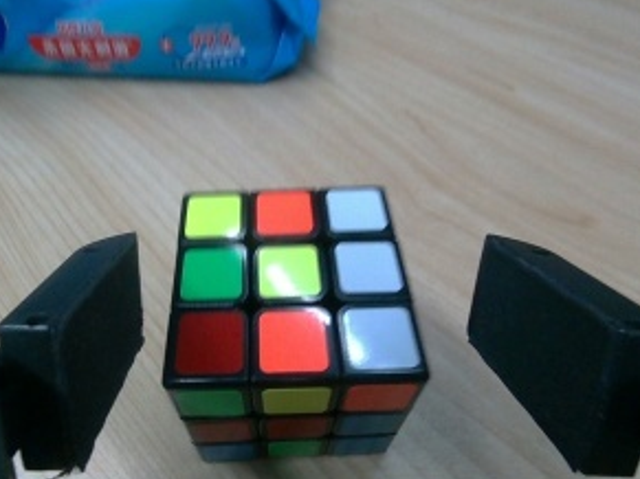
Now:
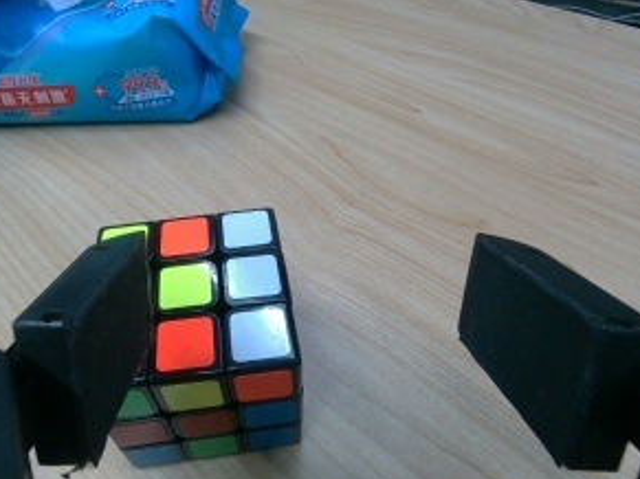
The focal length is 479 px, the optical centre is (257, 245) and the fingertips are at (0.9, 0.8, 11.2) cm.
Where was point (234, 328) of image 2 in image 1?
[349, 328]
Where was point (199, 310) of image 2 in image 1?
[306, 303]
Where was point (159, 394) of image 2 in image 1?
[258, 396]
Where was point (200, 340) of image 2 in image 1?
[311, 339]
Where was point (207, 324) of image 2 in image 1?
[318, 320]
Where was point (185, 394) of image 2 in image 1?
[287, 398]
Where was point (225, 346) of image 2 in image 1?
[339, 349]
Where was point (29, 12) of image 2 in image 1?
out of view
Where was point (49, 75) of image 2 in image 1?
[113, 25]
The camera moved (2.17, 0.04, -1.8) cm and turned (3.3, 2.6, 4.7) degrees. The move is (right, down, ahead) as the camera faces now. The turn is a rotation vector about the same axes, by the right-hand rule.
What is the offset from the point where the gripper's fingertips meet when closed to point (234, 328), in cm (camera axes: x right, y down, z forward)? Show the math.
In image 1: (349, 328)
Lens distortion: small
Corrected for the turn = (349, 328) rotated by (-3.3, -2.6, -4.7) degrees = (335, 349)
Disparity in x = 335 - 234 = 101 px
Pixels from centre = 335 - 257 = 78 px
Depth = (focal length * move right - pixels from centre * move ahead) / disparity = (479 * 2.17 - 78 * (-1.8)) / 101 = (1039.43 - (-140.4)) / 101 = 1179.83 / 101 = 11.7 cm
Right of the camera = (x - centre x) * depth / focal length = (234 - 257) * 11.7 / 479 = -0.6 cm
Down from the camera = (y - centre y) * depth / focal length = (328 - 245) * 11.7 / 479 = 2.0 cm
From the fingertips = (right, down, depth) - fingertips = (-0.6, 2.0, 11.7) - (0.9, 0.8, 11.2) = (-1.5, 1.2, 0.5) cm
If I closed now, would that point be between the fingertips? maybe
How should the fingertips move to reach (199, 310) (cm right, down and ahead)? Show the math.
In image 1: (306, 303)
Lens distortion: small
Corrected for the turn = (306, 303) rotated by (-3.3, -2.6, -4.7) degrees = (290, 328)
Disparity in x = 290 - 199 = 91 px
Pixels from centre = 290 - 257 = 33 px
Depth = (focal length * move right - pixels from centre * move ahead) / disparity = (479 * 2.17 - 33 * (-1.8)) / 91 = (1039.43 - (-59.4)) / 91 = 1098.83 / 91 = 12.1 cm
Right of the camera = (x - centre x) * depth / focal length = (199 - 257) * 12.1 / 479 = -1.5 cm
Down from the camera = (y - centre y) * depth / focal length = (310 - 245) * 12.1 / 479 = 1.6 cm
From the fingertips = (right, down, depth) - fingertips = (-1.5, 1.6, 12.1) - (0.9, 0.8, 11.2) = (-2.4, 0.8, 0.9) cm
If I closed now, would that point be between the fingertips? maybe
